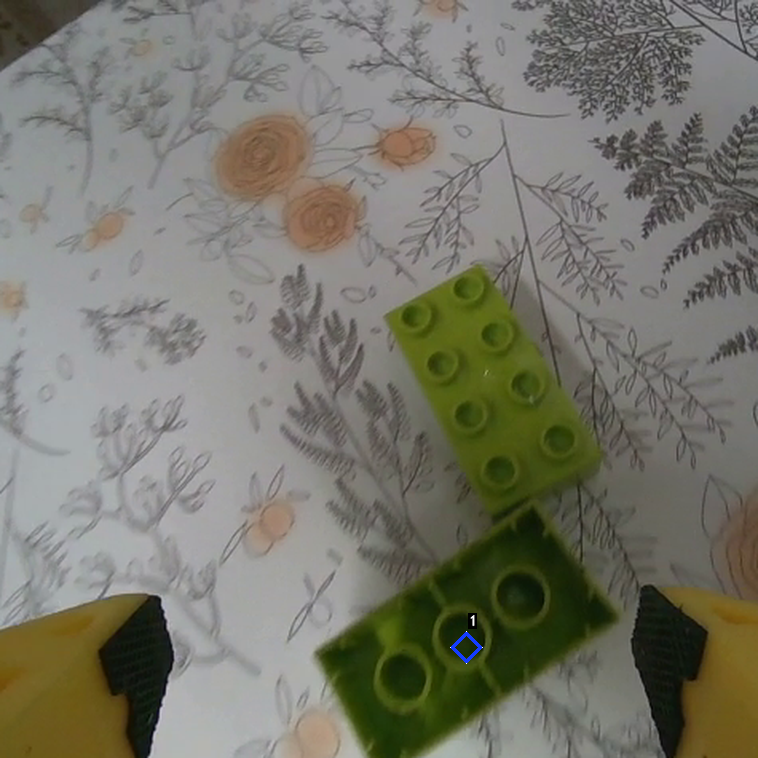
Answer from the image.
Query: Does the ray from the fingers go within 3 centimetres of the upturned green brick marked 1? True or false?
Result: False
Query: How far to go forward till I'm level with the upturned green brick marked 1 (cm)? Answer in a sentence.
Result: The approach-axis offset between the TCP and the upturned green brick marked 1 is 3.3 centimetres.
